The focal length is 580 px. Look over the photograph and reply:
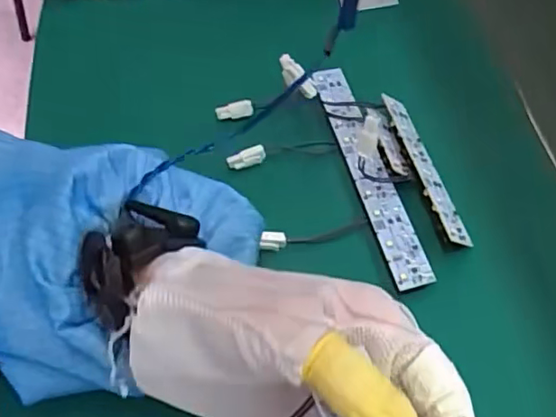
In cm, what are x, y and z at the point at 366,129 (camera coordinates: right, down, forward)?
(5.3, -4.7, 34.2)

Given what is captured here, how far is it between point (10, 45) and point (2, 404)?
6.157ft

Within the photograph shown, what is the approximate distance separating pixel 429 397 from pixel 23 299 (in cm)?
19.4

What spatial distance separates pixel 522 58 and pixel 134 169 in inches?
17.53

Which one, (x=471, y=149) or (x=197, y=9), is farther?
(x=471, y=149)

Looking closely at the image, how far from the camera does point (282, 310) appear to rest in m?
0.20

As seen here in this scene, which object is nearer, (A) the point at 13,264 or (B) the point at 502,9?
(A) the point at 13,264

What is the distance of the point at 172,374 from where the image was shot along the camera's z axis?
9.17 inches

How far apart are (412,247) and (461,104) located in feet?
1.13

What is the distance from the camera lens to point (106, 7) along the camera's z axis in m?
0.56

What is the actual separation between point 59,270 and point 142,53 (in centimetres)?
35.5

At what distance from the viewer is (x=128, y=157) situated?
0.32 metres

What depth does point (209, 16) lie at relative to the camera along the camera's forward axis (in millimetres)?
554

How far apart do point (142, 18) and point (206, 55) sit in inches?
2.58

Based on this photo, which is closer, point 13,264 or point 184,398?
point 184,398

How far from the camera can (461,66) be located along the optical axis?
23.33 inches

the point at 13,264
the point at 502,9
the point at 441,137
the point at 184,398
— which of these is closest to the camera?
the point at 184,398

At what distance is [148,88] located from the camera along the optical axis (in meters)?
0.60

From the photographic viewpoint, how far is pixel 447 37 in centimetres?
55.9

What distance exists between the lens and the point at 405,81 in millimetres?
619

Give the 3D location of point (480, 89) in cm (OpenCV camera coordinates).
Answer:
(22.9, -13.4, 62.4)

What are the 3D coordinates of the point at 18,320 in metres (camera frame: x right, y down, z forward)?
(-0.116, 0.051, 0.292)

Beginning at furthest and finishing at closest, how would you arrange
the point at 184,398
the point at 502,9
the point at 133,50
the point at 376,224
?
1. the point at 133,50
2. the point at 502,9
3. the point at 376,224
4. the point at 184,398
